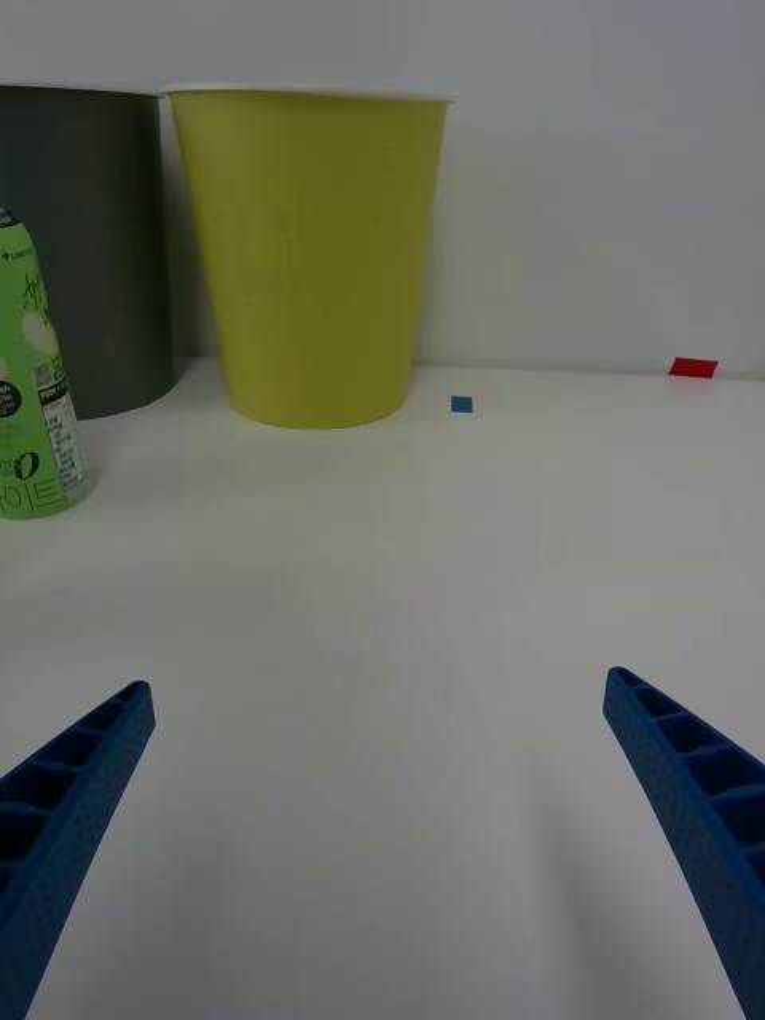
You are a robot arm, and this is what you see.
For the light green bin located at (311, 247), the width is 17.2 cm.
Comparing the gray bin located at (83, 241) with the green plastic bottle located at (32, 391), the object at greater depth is the gray bin.
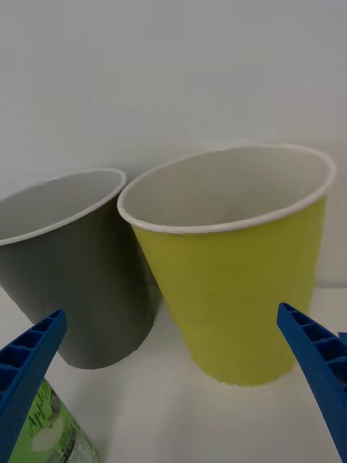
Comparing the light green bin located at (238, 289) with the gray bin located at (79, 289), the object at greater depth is the gray bin.
